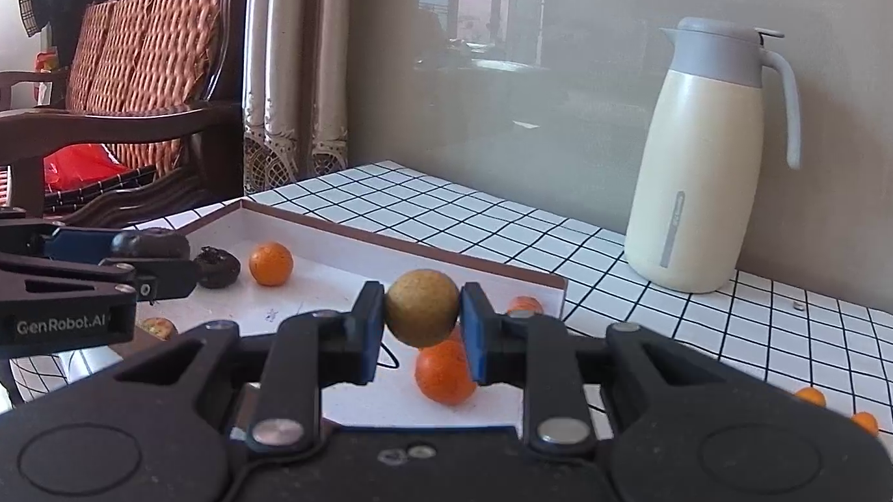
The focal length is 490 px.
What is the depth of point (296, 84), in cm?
79.4
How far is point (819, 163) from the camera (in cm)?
42.2
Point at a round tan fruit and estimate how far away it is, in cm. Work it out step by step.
Position in the image: (421, 302)
Edges: (421, 269), (421, 348)
Size in the image = 348 - 269 = 79 px
Actual size ≈ 2.3 cm
Distance from the camera = focal length · actual size / size in the image = 490 · 2.3 / 79 = 14.3 cm
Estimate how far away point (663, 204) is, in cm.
43.6
